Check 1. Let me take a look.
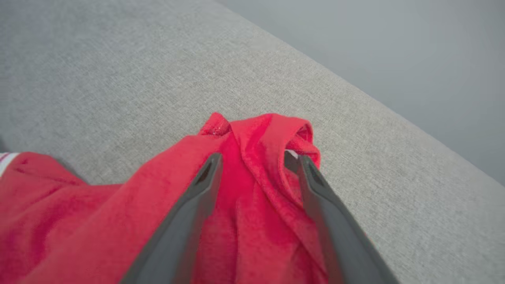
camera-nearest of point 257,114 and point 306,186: point 306,186
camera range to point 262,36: 0.228 m
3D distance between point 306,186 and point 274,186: 0.021 m
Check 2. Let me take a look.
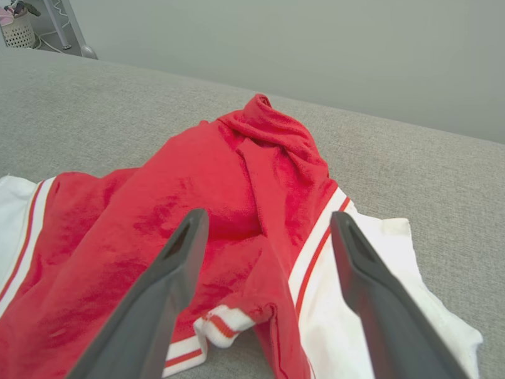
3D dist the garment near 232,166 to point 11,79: 0.381 m
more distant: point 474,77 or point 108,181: point 474,77
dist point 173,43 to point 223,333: 0.653 m
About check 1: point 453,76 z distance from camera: 0.275 m
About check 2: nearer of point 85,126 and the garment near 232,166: the garment near 232,166
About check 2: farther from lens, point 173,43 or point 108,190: point 173,43
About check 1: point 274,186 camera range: 0.105 m
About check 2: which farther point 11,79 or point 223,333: point 11,79
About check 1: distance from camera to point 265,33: 0.236 m
